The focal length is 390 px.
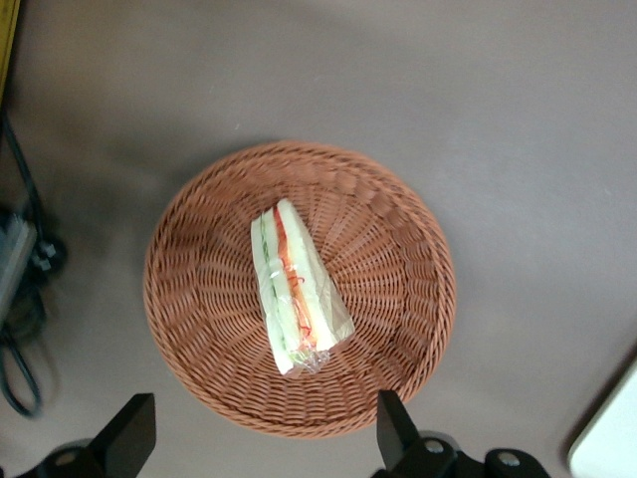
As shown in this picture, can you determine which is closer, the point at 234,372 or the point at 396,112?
the point at 396,112

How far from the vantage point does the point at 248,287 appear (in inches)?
15.74

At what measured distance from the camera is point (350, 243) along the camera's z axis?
0.385m

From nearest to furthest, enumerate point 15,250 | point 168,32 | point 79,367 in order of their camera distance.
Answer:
point 15,250 < point 168,32 < point 79,367

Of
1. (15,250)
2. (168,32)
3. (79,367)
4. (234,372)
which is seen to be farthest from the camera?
(79,367)

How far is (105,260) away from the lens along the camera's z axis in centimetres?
41.7

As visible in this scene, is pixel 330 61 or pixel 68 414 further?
pixel 68 414

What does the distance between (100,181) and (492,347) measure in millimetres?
453

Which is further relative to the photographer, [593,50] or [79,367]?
[79,367]

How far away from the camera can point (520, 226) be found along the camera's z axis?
1.277ft

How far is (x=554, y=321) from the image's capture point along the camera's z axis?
409 mm

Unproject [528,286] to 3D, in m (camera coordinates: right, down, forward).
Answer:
(0.217, 0.044, 0.402)

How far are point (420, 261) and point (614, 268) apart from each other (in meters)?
0.209

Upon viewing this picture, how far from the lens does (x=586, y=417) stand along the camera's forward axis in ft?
1.418

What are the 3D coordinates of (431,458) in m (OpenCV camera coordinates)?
(0.028, 0.055, 0.098)

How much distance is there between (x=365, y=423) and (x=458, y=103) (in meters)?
0.326

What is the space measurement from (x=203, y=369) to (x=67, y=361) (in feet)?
0.590

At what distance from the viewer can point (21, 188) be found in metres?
0.401

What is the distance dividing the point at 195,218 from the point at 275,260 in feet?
0.311

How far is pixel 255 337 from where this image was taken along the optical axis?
0.415 meters

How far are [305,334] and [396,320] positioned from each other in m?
0.145

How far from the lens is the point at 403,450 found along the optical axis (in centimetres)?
11.0

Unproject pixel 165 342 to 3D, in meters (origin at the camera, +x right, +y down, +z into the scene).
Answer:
(-0.152, 0.096, 0.376)
